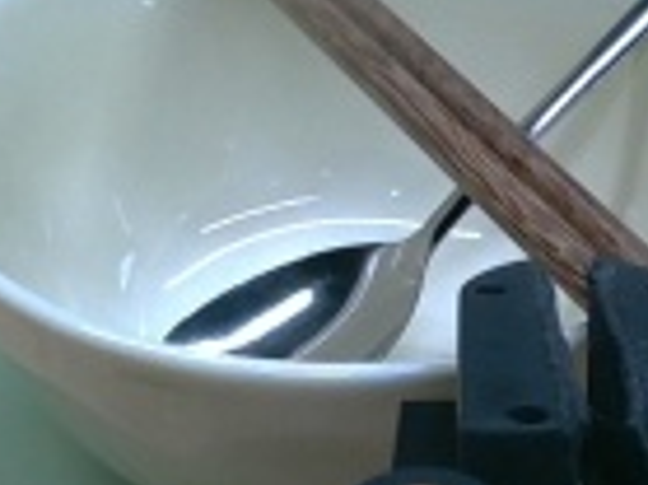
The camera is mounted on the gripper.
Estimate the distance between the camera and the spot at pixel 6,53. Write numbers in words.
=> One hundred sixty-nine millimetres
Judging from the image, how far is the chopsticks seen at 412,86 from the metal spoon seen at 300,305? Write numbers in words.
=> Forty-eight millimetres
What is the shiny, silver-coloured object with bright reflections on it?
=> A metal spoon
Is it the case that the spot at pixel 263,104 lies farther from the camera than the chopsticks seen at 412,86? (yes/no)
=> Yes
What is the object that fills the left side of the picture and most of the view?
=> A white bowl
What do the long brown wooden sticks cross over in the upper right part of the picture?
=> The wooden sticks cross over the handle of the spoon.
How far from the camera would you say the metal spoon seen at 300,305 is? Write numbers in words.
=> One hundred sixty-six millimetres
